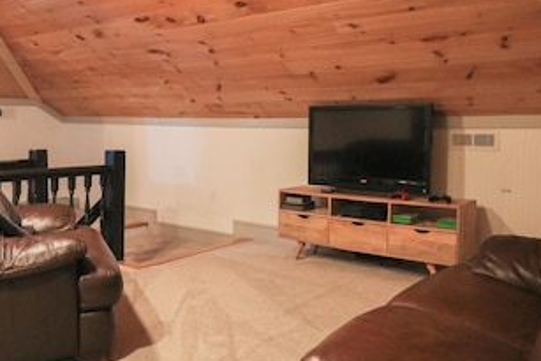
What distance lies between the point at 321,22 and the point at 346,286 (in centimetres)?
195

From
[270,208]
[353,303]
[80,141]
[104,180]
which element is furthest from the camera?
[80,141]

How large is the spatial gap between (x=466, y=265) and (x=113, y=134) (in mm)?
5163

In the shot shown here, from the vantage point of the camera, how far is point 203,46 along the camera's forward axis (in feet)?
14.0

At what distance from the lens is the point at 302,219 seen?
179 inches

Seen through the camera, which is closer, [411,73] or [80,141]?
[411,73]

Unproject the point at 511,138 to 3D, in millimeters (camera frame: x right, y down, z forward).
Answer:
(1834, -333, 4006)

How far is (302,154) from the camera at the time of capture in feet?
16.5

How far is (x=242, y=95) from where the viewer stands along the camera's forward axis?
4884mm

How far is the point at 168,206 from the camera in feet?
20.1

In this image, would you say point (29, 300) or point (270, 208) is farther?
point (270, 208)

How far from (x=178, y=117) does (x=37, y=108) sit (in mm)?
2059

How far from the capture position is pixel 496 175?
4.10 m

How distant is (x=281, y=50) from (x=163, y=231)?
3.09 meters

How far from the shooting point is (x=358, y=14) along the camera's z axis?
3.39 metres

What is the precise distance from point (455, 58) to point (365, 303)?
5.84ft

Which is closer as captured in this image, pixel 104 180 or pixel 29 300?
pixel 29 300

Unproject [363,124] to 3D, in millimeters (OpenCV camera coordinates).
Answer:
(773, -482, 4315)

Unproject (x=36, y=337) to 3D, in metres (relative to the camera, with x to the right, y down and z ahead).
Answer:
(-1.11, 0.74, 2.38)

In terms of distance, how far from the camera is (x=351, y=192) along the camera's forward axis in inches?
175

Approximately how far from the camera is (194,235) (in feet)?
19.3

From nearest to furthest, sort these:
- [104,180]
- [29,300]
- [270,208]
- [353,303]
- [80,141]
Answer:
1. [29,300]
2. [353,303]
3. [104,180]
4. [270,208]
5. [80,141]

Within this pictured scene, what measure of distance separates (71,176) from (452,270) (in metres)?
2.88
